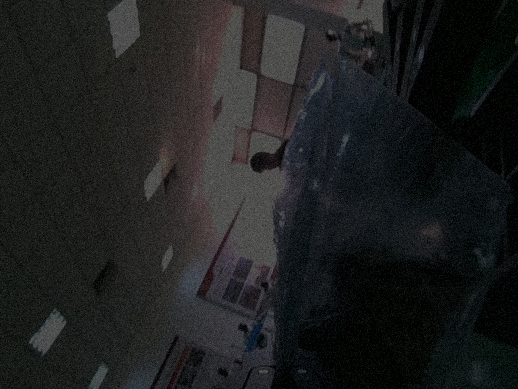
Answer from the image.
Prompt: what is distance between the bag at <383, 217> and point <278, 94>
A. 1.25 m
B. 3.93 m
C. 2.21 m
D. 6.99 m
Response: D

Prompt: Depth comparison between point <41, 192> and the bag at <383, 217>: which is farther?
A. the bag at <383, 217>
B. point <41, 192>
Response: B

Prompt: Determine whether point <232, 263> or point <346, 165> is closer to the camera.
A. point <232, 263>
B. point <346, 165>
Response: B

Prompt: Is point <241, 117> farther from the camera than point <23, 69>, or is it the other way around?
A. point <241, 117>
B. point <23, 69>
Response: A

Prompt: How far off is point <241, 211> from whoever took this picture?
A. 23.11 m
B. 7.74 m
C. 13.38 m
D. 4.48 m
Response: B

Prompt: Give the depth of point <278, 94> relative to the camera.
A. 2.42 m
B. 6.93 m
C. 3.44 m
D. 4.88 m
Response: B

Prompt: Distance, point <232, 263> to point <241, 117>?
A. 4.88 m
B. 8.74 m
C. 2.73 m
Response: C

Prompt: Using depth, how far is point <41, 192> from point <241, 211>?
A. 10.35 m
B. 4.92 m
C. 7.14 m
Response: B

